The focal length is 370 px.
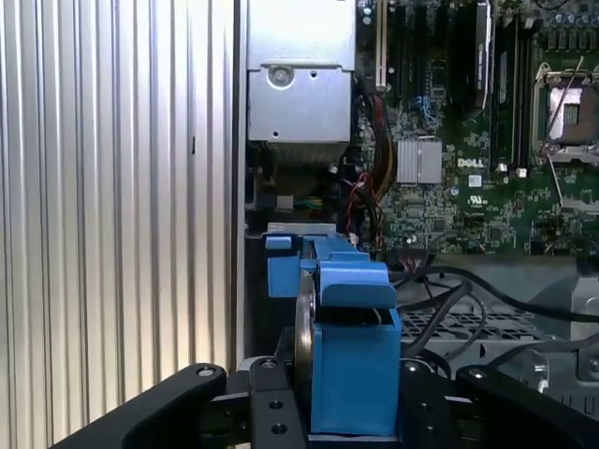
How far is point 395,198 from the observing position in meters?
0.375

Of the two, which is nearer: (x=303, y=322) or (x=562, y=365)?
(x=303, y=322)

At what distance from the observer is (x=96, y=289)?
0.393 m

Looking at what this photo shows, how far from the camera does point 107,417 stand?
0.083 metres

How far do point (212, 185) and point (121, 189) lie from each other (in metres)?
0.097

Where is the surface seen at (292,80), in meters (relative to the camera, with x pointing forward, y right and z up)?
(0.226, -0.004, 0.091)

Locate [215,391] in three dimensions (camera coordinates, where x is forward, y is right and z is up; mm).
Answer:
(101, -23, -44)

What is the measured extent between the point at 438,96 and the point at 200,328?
34.4 cm

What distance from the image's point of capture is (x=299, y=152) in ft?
0.875

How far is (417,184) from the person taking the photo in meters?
0.374

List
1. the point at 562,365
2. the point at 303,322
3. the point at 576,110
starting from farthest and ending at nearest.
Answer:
the point at 576,110 > the point at 562,365 > the point at 303,322

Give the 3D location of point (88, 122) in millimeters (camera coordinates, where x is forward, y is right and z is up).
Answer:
(389, -223, 114)

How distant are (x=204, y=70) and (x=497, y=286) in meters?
0.387

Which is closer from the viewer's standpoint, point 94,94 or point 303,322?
point 303,322

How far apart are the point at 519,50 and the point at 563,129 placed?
9.2cm

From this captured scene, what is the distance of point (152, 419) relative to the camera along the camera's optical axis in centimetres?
8.3

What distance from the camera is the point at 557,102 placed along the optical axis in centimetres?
37.1

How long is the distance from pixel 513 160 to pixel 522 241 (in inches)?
3.44

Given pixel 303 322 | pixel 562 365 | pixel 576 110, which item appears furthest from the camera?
pixel 576 110

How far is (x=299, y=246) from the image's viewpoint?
0.241m

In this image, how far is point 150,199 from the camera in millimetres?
393

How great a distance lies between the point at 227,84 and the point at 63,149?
0.616ft
